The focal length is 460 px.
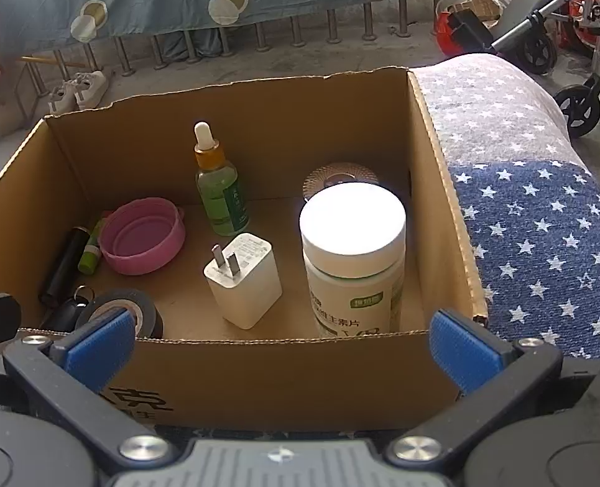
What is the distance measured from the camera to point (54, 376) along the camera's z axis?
72 mm

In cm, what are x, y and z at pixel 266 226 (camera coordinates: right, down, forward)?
(-2.8, -1.5, 39.8)

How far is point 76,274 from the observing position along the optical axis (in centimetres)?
37.7

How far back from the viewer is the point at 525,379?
0.08 m

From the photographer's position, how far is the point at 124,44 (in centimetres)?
194.5

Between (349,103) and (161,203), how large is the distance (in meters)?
0.18

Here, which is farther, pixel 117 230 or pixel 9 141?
pixel 9 141

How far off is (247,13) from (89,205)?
156.7 cm

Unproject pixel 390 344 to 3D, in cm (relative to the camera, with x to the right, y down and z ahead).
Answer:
(4.1, 4.6, 20.7)

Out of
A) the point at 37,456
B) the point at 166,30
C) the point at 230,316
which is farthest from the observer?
the point at 166,30

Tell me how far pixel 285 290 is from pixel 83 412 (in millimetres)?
293

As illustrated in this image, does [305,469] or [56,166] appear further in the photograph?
[56,166]

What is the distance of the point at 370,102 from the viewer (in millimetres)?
356

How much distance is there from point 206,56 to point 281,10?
48.1 cm

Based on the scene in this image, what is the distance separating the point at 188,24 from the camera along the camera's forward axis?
1.75 metres

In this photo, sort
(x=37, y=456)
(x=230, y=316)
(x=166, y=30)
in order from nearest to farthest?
(x=37, y=456), (x=230, y=316), (x=166, y=30)

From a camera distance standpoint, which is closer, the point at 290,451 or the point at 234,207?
the point at 290,451

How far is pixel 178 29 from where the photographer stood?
175.5 centimetres

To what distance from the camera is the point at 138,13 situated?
164.9 cm

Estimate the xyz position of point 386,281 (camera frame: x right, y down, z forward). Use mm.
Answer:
(48, 21, 260)

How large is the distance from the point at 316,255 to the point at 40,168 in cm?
25.0

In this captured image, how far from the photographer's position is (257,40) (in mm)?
1992

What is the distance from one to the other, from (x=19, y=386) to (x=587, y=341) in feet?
1.24
